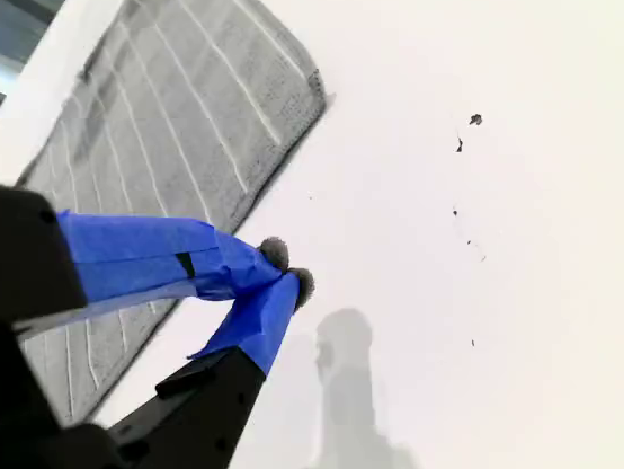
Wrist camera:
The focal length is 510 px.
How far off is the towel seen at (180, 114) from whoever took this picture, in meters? Along the camera's viewing axis, the towel seen at (180, 114) is 0.291 m out.
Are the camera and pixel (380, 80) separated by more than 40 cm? No.
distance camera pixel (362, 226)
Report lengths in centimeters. The camera is separated from pixel (362, 226) by 16.9 cm.
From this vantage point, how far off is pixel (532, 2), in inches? The camera sees pixel (532, 2) at a depth of 5.8 in.
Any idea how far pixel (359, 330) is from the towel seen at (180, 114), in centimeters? The Euclidean distance from pixel (359, 330) to the towel seen at (180, 114) measures 18.9 cm.
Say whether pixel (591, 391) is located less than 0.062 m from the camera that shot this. No.
